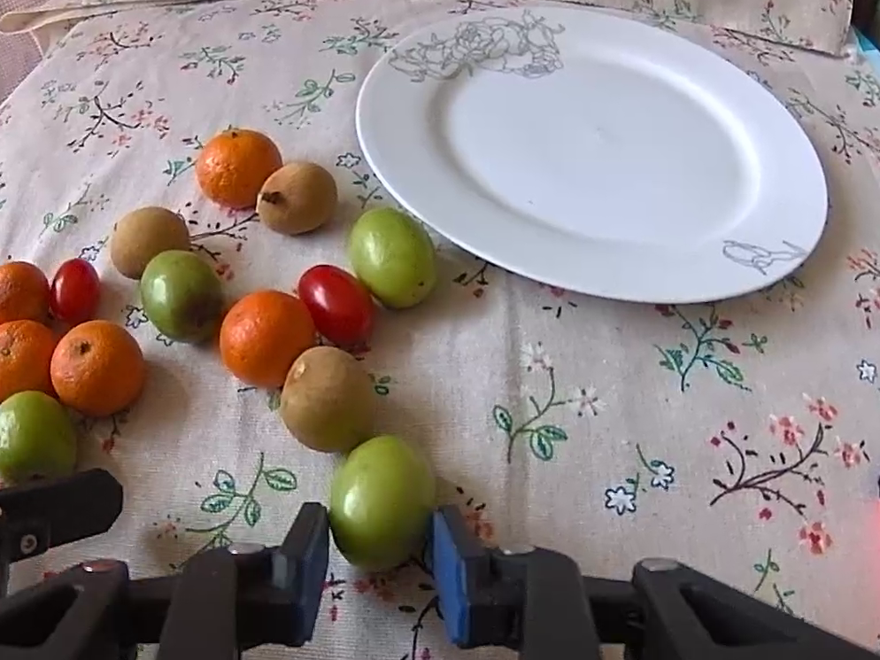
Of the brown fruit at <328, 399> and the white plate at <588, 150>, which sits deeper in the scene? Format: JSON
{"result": "white plate"}
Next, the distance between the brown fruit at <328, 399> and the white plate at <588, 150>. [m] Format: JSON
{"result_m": 0.161}
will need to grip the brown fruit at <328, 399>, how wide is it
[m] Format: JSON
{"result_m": 0.027}
